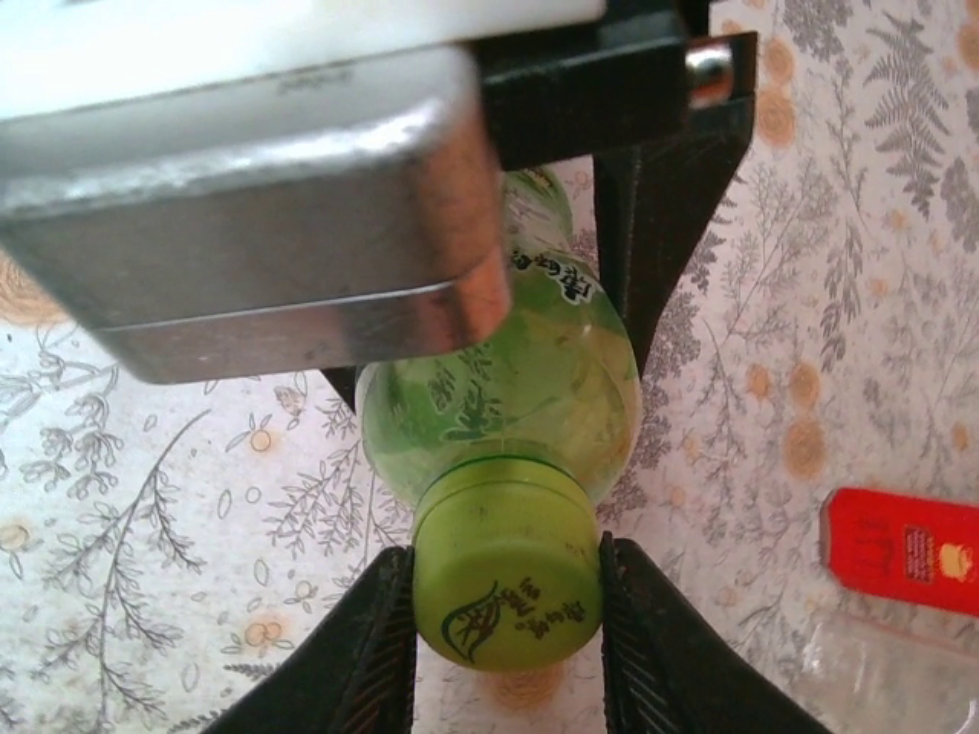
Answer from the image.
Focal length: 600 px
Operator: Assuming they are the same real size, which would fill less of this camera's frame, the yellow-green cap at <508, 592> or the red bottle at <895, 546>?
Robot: the red bottle
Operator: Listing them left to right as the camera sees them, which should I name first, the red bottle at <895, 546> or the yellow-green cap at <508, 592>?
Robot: the yellow-green cap
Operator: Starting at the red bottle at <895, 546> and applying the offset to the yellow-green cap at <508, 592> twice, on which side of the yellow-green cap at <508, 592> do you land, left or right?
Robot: left
